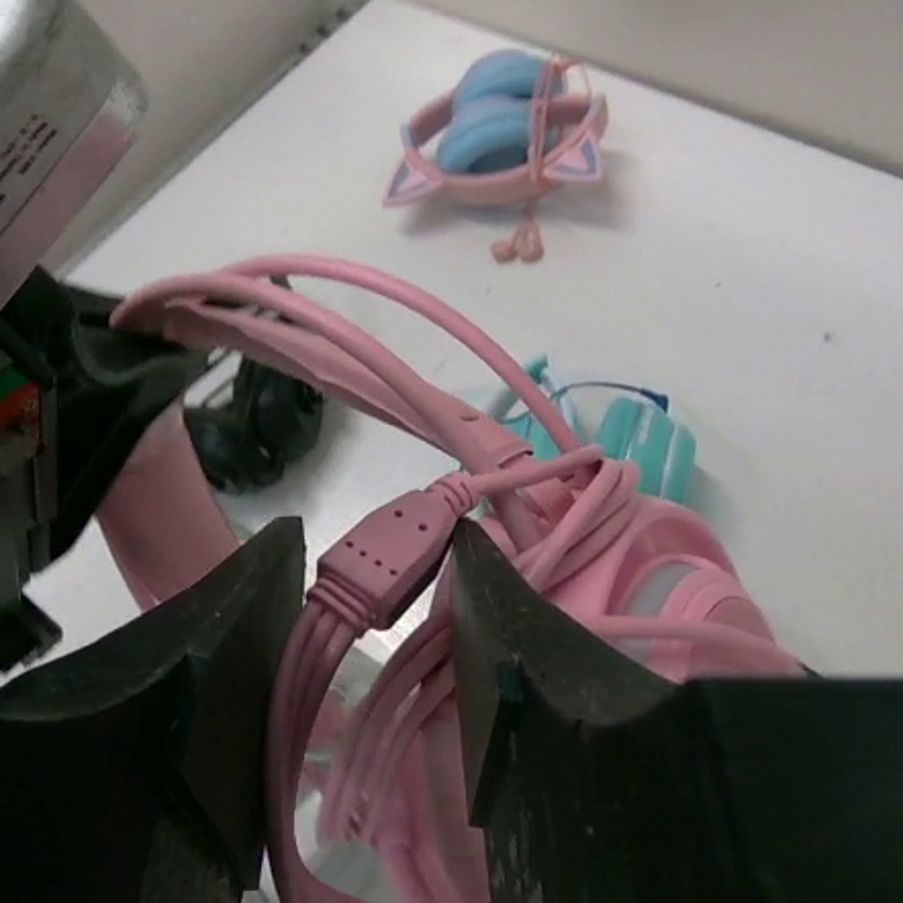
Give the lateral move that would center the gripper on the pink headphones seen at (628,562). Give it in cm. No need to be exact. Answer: Right 5 cm
